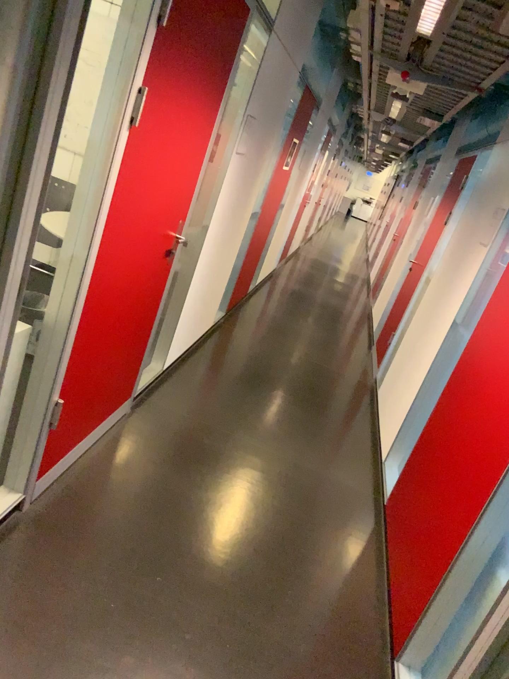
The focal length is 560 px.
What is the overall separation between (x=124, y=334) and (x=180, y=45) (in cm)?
128

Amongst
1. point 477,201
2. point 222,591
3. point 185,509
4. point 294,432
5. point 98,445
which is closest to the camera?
point 222,591

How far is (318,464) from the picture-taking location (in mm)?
3352

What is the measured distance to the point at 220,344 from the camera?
15.2 feet

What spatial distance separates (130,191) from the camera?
202 cm

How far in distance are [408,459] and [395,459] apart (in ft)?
0.95

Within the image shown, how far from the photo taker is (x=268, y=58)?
317 centimetres

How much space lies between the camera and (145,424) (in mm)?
3078

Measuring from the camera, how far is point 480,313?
2.61 meters

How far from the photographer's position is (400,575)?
2.25 meters

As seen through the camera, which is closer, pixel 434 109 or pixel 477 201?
pixel 477 201

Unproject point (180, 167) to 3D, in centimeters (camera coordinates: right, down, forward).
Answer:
(-32, -71, 244)

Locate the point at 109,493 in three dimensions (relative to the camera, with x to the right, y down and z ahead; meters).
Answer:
(-0.63, 0.70, 2.44)

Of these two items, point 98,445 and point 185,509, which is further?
point 98,445

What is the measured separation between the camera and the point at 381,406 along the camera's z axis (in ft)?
13.4

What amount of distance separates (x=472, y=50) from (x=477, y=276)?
108 cm

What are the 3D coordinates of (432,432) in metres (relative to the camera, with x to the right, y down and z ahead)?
(0.82, 0.46, 2.60)

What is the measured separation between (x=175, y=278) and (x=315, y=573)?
1.74m

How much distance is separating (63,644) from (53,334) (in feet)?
3.22

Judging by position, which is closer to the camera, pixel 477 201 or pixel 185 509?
pixel 185 509

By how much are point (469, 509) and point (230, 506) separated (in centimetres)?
116

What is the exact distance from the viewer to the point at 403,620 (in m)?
2.06

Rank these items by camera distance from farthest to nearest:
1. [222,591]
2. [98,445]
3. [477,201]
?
1. [477,201]
2. [98,445]
3. [222,591]
